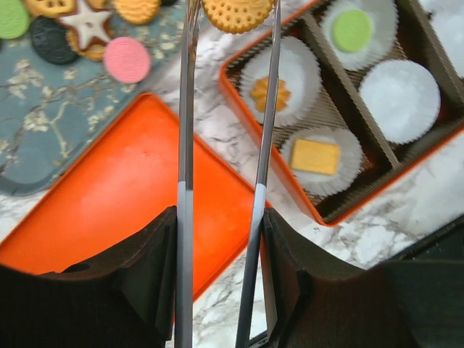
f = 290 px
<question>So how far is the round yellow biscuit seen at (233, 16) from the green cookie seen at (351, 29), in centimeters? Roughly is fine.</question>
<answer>approx 21 centimeters</answer>
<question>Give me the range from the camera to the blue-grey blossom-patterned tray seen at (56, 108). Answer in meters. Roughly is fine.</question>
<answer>It's roughly 0.30 meters from the lens.</answer>
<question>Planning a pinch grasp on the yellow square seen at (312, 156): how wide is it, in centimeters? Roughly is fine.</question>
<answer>I'd say 3 centimeters.</answer>
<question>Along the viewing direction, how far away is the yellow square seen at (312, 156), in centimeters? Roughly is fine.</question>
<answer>Approximately 33 centimeters.</answer>
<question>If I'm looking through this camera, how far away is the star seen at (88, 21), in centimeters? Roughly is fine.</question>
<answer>26 centimeters or so.</answer>
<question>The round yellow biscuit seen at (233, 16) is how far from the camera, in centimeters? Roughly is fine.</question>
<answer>The round yellow biscuit seen at (233, 16) sits about 17 centimeters away.</answer>
